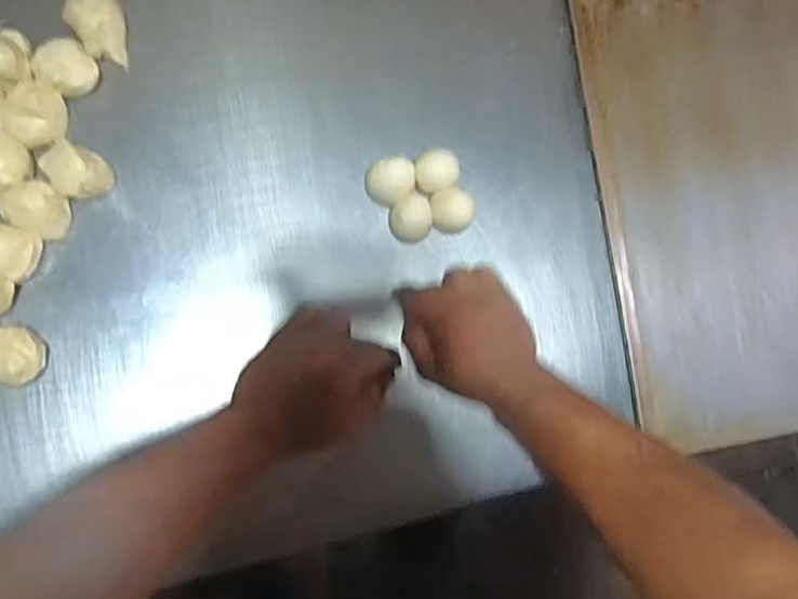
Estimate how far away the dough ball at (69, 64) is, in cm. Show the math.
Edge pixels: (31, 67), (99, 67)
Actual size ~ 5.3 cm
Size in pixels = 99 - 31 = 68 px
Focal length ~ 610 px
Depth = focal length * actual size / size in pixels = 610 * 5.3 / 68 = 47.5 cm
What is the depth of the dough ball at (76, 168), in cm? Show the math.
Edge pixels: (56, 141), (104, 193)
Actual size ~ 5.5 cm
Size in pixels = sqrt((104 - 56)**2 + (193 - 141)**2) = 71 px
Depth = focal length * actual size / size in pixels = 610 * 5.5 / 71 = 47.3 cm
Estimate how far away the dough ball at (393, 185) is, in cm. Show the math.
Edge pixels: (388, 157), (388, 207)
Actual size ~ 4.3 cm
Size in pixels = 207 - 157 = 50 px
Depth = focal length * actual size / size in pixels = 610 * 4.3 / 50 = 52.5 cm
